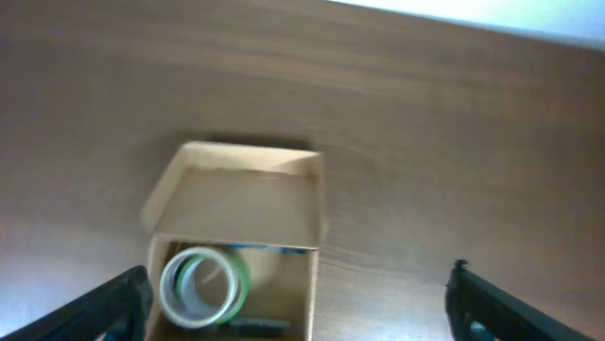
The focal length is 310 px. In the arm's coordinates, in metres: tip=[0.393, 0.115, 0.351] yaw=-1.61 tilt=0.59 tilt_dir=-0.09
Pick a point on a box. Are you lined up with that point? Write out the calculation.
Box: at (238, 193)
Spot straight below the gripper: (292, 235)
Error right in the picture ≈ -0.071 m
Error up in the picture ≈ 0.051 m
Picture right, in the arm's axes = (cos(yaw), sin(yaw)) = (cos(-1.61), sin(-1.61)) = (-0.039, -0.999)
Picture up, in the arm's axes = (-sin(yaw), cos(yaw)) = (0.999, -0.039)
Move = error right * picture right + error up * picture up = -0.071 * (-0.039, -0.999) + 0.051 * (0.999, -0.039) = (0.054, 0.069) m
Target = tip + move = (0.393, 0.115) + (0.054, 0.069) = (0.447, 0.184) m
Length of the move = sqrt(0.054^2 + 0.069^2) = 0.088 m
Lined up (within 0.02 m)? 0.088 >= 0.02, so no
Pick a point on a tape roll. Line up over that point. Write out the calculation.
Tape roll: at (196, 314)
Spot straight below the gripper: (292, 235)
Error right in the picture ≈ -0.119 m
Error up in the picture ≈ -0.100 m
Picture right, in the arm's axes = (cos(yaw), sin(yaw)) = (cos(-1.61), sin(-1.61)) = (-0.039, -0.999)
Picture up, in the arm's axes = (-sin(yaw), cos(yaw)) = (0.999, -0.039)
Move = error right * picture right + error up * picture up = -0.119 * (-0.039, -0.999) + (-0.100) * (0.999, -0.039) = (-0.095, 0.123) m
Target = tip + move = (0.393, 0.115) + (-0.095, 0.123) = (0.298, 0.238) m
Length of the move = sqrt((-0.095)^2 + 0.123^2) = 0.155 m
Lined up to begin with (within 0.02 m)? 0.155 >= 0.02, so no
